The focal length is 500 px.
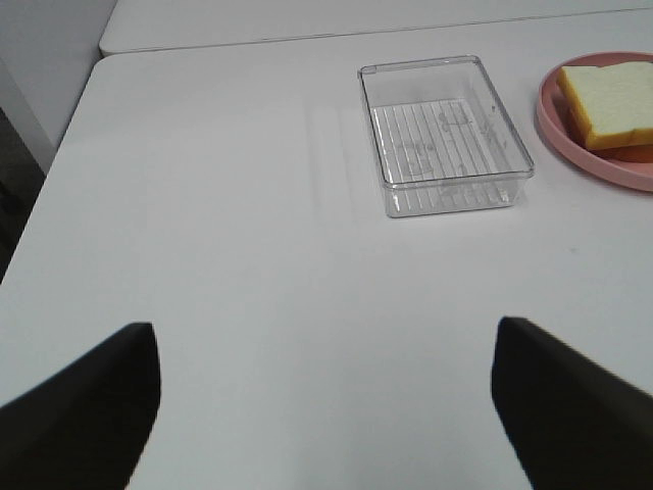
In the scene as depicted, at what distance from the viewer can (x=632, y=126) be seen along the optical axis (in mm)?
470

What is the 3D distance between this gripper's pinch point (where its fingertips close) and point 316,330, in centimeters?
28.7

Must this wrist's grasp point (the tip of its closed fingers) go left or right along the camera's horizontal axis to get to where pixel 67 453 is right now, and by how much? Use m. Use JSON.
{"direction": "left", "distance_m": 0.041}

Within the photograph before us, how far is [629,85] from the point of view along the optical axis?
509mm

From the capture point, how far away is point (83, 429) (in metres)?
0.086

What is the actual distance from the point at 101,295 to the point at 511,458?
0.343m

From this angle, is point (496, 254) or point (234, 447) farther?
point (496, 254)

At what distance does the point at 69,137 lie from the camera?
1.910 feet

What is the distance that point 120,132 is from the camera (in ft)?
1.913

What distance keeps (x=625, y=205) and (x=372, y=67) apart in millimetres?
288

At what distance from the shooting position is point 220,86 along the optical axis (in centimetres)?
63.5

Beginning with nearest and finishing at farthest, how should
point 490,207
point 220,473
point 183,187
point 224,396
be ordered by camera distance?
point 220,473
point 224,396
point 490,207
point 183,187

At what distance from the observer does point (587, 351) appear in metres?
0.381

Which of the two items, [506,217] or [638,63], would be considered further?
[638,63]

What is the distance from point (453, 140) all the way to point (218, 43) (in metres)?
0.364

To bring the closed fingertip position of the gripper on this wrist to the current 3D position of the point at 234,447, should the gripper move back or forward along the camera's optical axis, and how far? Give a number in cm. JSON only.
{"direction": "forward", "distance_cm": 22.6}

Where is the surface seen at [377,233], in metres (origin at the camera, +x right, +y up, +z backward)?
(0.049, -0.009, -0.467)

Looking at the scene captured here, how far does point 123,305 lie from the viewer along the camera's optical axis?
42.8 cm

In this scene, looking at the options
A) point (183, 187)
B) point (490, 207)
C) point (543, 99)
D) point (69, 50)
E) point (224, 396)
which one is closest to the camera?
point (224, 396)

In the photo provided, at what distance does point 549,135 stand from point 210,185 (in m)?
0.351

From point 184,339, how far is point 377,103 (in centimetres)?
34.5

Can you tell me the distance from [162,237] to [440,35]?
463mm

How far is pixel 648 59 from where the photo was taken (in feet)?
1.884

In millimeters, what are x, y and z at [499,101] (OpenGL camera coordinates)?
(174, 121, -505)

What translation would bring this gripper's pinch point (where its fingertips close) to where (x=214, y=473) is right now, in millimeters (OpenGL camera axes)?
(-73, -134, -217)

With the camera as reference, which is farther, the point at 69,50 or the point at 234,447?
the point at 69,50

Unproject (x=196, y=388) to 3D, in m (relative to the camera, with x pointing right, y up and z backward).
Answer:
(-0.095, -0.123, -0.377)
